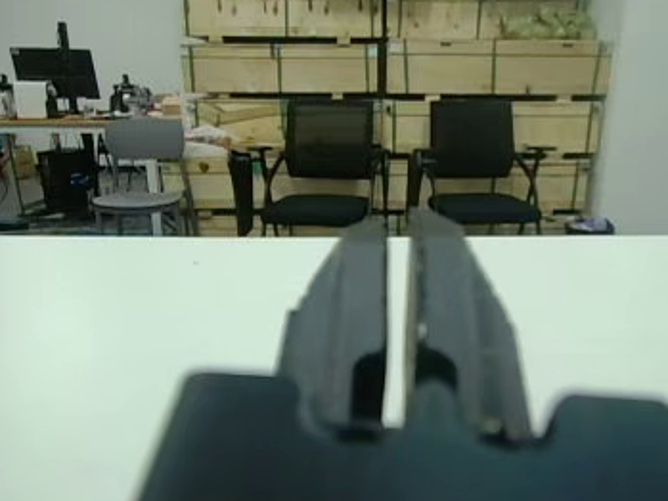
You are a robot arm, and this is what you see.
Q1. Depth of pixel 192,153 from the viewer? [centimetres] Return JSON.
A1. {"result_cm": 289.2}

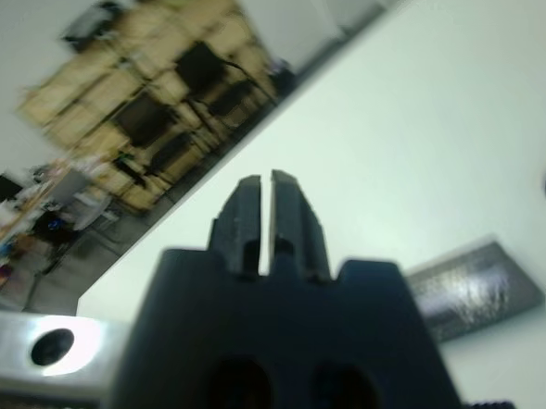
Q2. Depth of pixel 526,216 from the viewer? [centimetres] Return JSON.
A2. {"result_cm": 24.4}

